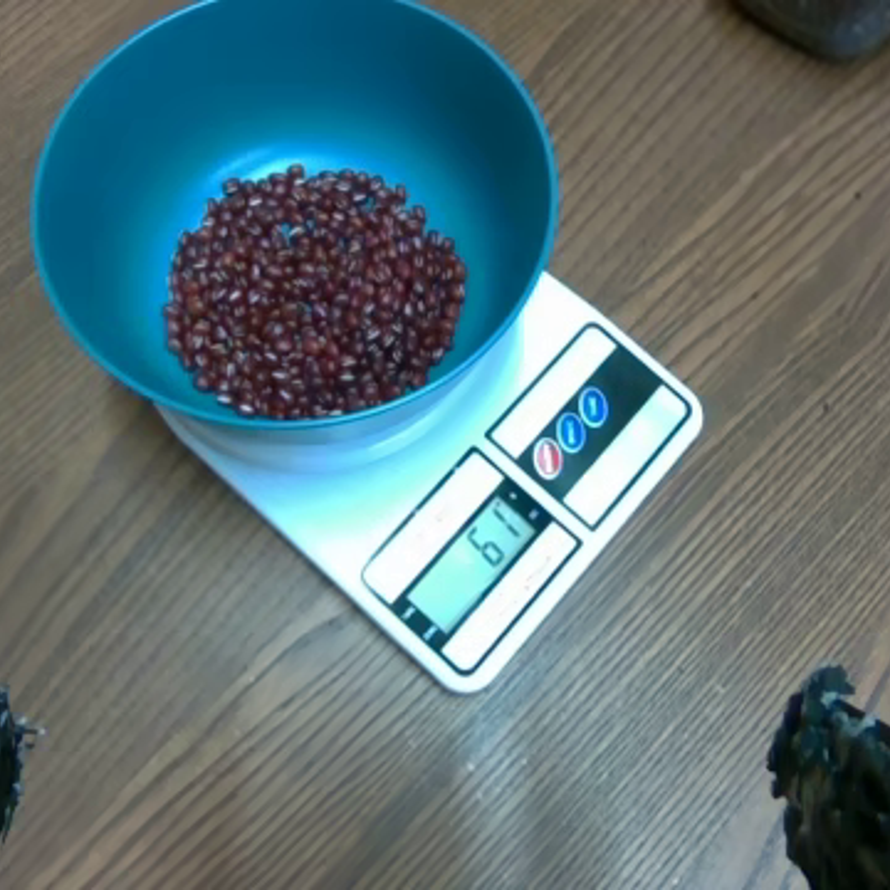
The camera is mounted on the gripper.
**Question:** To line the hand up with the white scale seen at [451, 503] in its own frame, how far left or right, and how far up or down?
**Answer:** right by 0.02m and down by 0.08m

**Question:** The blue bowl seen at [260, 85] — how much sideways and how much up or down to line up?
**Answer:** left by 0.06m and up by 0.06m

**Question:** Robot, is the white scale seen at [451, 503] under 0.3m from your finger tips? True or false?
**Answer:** true

